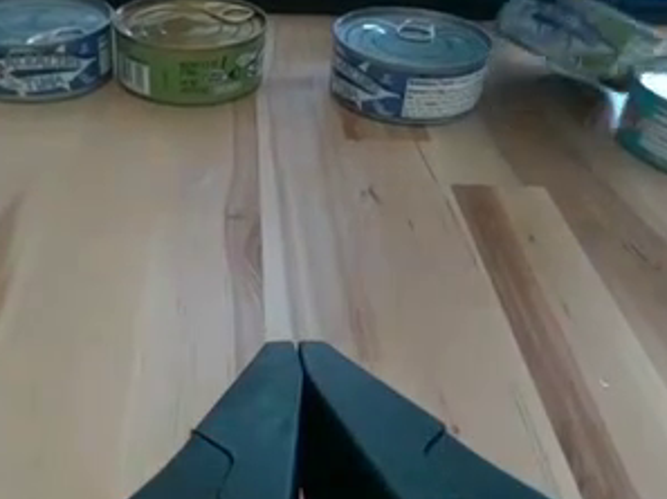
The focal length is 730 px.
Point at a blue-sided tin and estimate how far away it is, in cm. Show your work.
Position in the image: (409, 52)
Opposite edges: (334, 62), (486, 68)
Span in pixels = √((486 - 334)² + (68 - 62)²) = 152 px
True span ≈ 7.8 cm
Depth = focal length × true span / span in pixels = 730 × 7.8 / 152 = 37.5 cm
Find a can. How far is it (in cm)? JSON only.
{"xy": [34, 32], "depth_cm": 38.7}
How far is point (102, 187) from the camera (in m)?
0.325
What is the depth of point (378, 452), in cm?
7.0
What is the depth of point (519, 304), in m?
0.270
